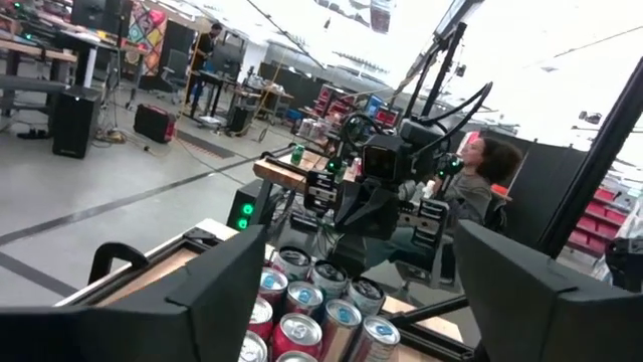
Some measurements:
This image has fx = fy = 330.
Tell me how much farther the gripper must advance to line up with the red can near [273, 286]. Report lengths in centimeters. Leave out the unit.
28.1
Left or right: where is the silver-and-red can near [291, 261] relative to the jaws?
left
What is the lateral distance, with direction, from the gripper tips to the red can near [273, 286] in centimeters? Leave out the unit. Positive means right.
-8.1
Along the line the hand is pointing, how far ahead of the fingertips does the silver-and-red can near [291, 261] lie in centimeters? Leave out the unit.
32.8
How far above or below the gripper's pointing line is the red can near [273, 286] in the wrist camera image in centimeters? Leave out the unit. Count down as positive.
23.3
